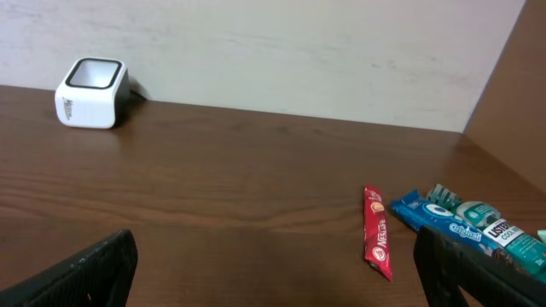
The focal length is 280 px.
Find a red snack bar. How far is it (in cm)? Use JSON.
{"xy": [376, 243], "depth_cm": 31.8}
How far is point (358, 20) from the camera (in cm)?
52.8
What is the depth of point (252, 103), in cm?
60.2
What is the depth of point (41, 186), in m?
0.338
